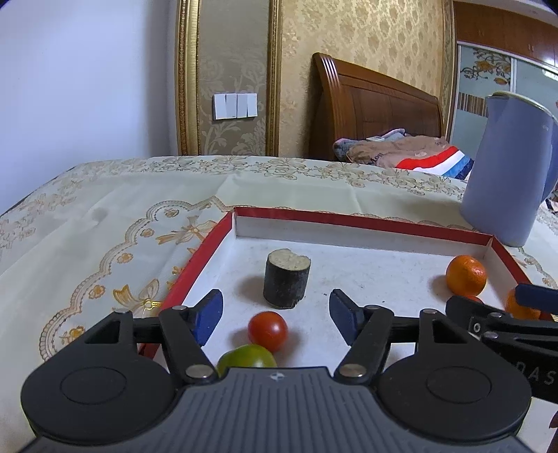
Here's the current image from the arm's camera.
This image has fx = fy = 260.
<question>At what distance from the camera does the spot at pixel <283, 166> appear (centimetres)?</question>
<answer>50.5 cm</answer>
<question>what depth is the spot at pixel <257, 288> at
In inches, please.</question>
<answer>8.4 in</answer>
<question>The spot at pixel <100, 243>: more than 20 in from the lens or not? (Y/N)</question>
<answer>N</answer>
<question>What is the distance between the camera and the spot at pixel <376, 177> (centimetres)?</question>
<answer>47.9 cm</answer>
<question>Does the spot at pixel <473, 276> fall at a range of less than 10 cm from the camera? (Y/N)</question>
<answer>N</answer>
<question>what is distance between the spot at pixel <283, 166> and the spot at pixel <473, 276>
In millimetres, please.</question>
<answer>399 mm</answer>
